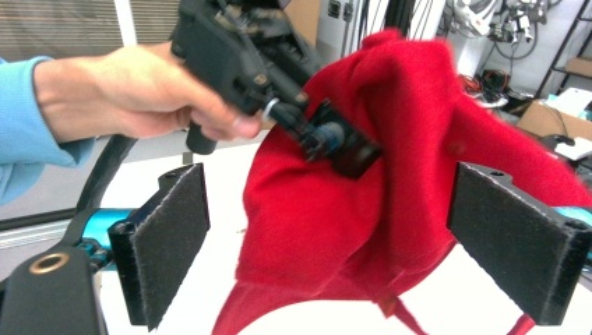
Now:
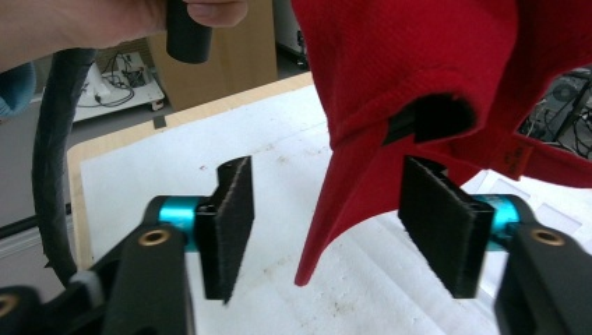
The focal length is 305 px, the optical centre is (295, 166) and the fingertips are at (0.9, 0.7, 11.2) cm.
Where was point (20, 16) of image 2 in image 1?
[94, 117]
